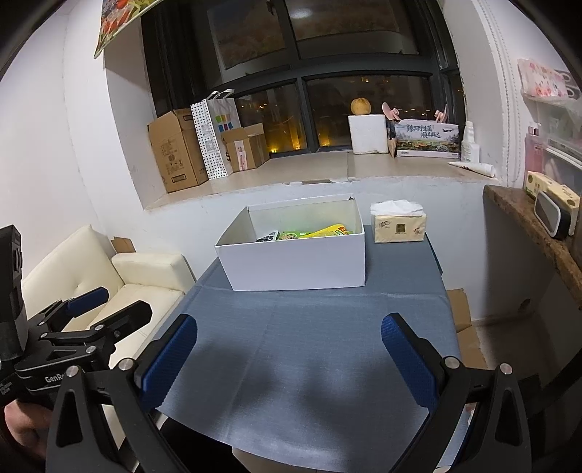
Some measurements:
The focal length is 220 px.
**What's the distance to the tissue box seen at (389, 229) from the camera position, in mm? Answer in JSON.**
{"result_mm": 499}

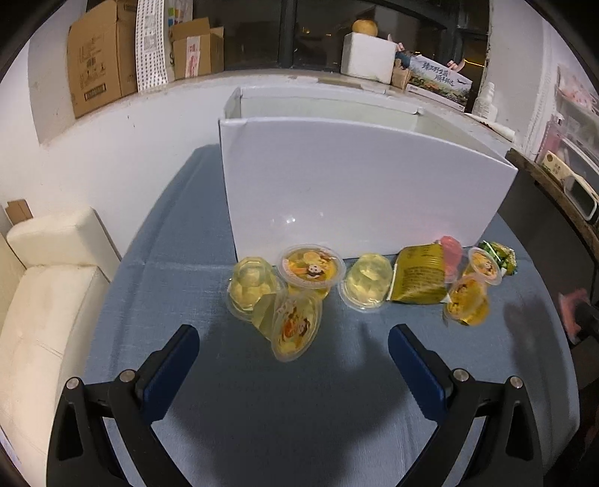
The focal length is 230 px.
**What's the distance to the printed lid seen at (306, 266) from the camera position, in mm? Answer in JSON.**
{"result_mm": 157}

